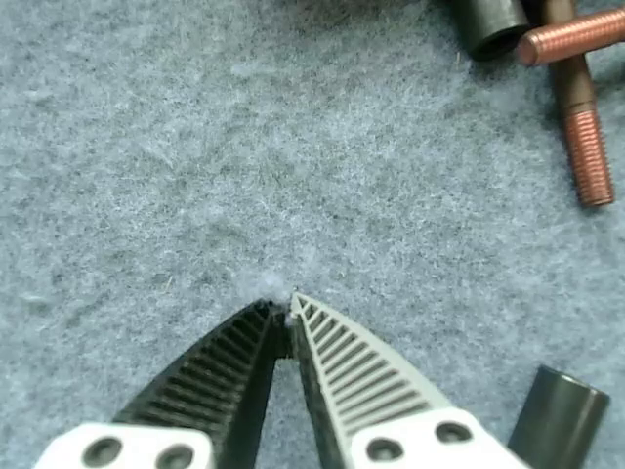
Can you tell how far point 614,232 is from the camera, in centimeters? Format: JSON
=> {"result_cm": 12.8}
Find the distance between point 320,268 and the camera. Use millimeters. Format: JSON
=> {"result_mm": 137}
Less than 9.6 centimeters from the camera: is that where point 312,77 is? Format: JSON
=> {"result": false}
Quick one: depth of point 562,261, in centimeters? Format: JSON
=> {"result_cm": 12.9}
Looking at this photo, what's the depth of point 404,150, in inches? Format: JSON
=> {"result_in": 5.4}
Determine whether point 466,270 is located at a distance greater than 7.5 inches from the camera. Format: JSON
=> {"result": false}
